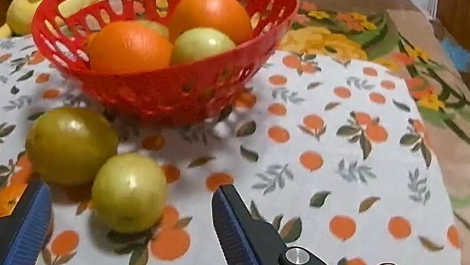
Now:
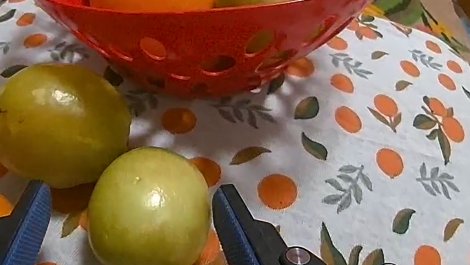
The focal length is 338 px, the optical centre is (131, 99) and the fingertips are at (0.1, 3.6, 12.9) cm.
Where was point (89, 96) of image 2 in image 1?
[92, 125]
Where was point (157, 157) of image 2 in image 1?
[131, 155]
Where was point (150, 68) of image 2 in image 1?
[129, 108]
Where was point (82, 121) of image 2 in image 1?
[87, 139]
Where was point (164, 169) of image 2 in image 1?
[135, 161]
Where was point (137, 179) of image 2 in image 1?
[119, 166]
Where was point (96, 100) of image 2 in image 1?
[96, 127]
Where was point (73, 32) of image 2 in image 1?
[79, 86]
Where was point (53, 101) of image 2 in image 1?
[70, 128]
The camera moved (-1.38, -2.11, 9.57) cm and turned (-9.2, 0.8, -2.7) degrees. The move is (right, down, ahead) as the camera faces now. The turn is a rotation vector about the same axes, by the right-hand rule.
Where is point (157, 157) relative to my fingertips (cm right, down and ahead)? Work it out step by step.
In image 1: (131, 155)
Lens distortion: small
With the camera's turn undone = (131, 155) rotated by (9.2, -0.8, 2.7) degrees = (125, 100)
Shift in y = 100 - 157 = -57 px
Pixels from centre = 100 - 99 = 1 px
Depth = (focal length × move down - pixels from centre × move ahead) / shift = (338 × (-2.11) - 1 × 9.57) / (-57) = (-713.18 - 9.57) / (-57) = -722.75 / (-57) = 12.7 cm
Right of the camera = (x - centre x) × depth / focal length = (157 - 131) × 12.7 / 338 = 1.0 cm
Down from the camera = (y - centre y) × depth / focal length = (157 - 99) × 12.7 / 338 = 2.2 cm
From the fingertips = (right, down, depth) - fingertips = (1.0, 2.2, 12.7) - (0.1, 3.6, 12.9) = (0.9, -1.4, -0.2) cm
Is that point where the fingertips would close? maybe
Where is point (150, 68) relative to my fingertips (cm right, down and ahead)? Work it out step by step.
In image 1: (129, 108)
Lens distortion: small
With the camera's turn undone = (129, 108) rotated by (9.2, -0.8, 2.7) degrees = (125, 53)
Shift in x = 125 - 150 = -25 px
Pixels from centre = 125 - 131 = -6 px
Depth = (focal length × move right - pixels from centre × move ahead) / shift = (338 × (-1.38) - (-6) × 9.57) / (-25) = (-466.44 - (-57.42)) / (-25) = -409.02 / (-25) = 16.4 cm
Right of the camera = (x - centre x) × depth / focal length = (150 - 131) × 16.4 / 338 = 0.9 cm
Down from the camera = (y - centre y) × depth / focal length = (68 - 99) × 16.4 / 338 = -1.5 cm
From the fingertips = (right, down, depth) - fingertips = (0.9, -1.5, 16.4) - (0.1, 3.6, 12.9) = (0.8, -5.1, 3.5) cm
Is that point where the fingertips would close? no
